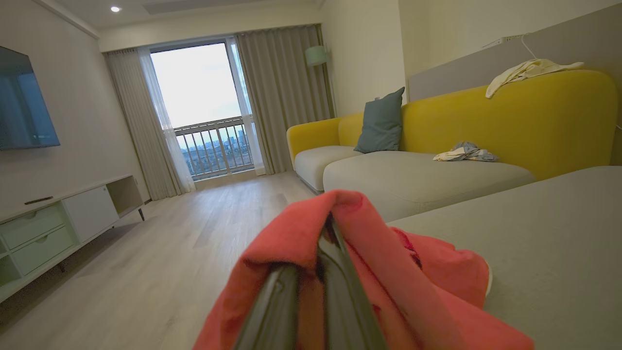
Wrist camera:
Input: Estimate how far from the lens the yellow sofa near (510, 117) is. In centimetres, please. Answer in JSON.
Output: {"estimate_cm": 96}
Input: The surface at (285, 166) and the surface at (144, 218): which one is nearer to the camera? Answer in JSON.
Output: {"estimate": "surface at (144, 218)"}
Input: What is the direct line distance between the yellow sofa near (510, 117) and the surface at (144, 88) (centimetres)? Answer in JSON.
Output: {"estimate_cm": 381}
